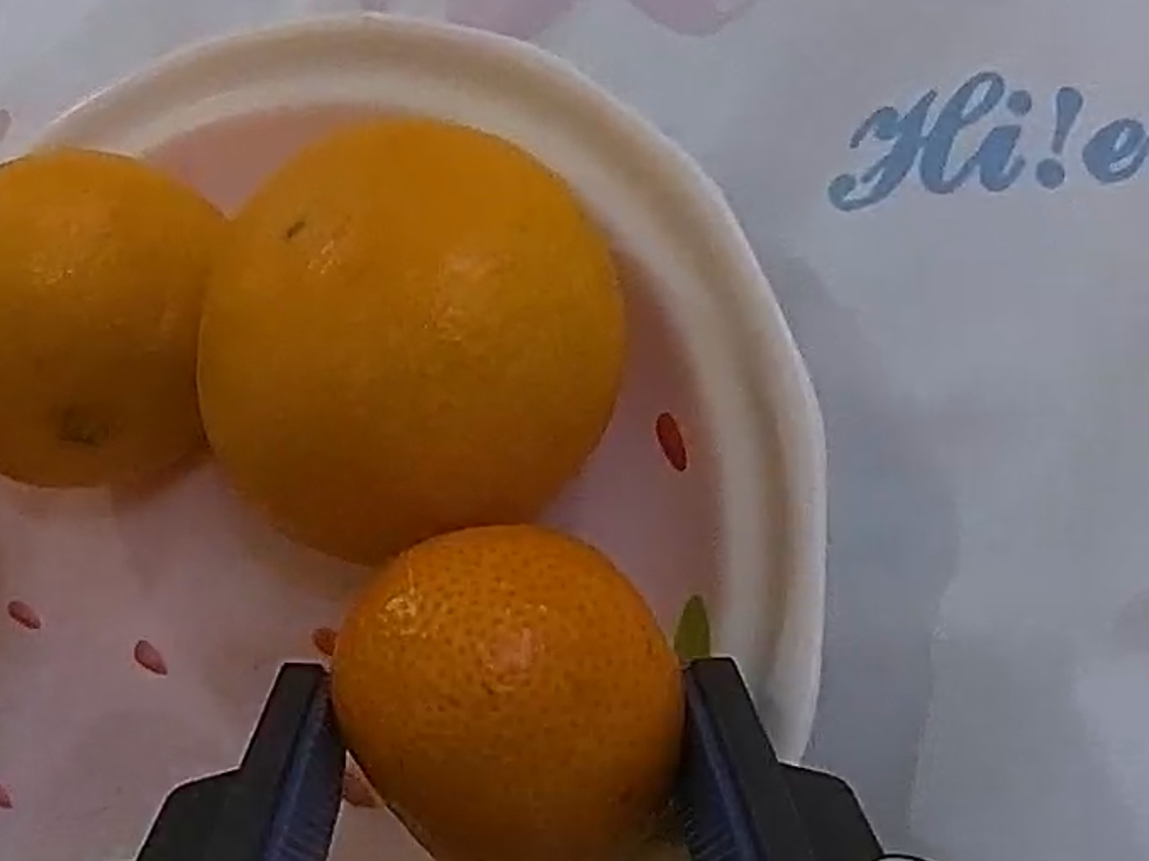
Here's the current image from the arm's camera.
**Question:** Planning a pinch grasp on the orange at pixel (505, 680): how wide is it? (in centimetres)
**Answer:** 3.6

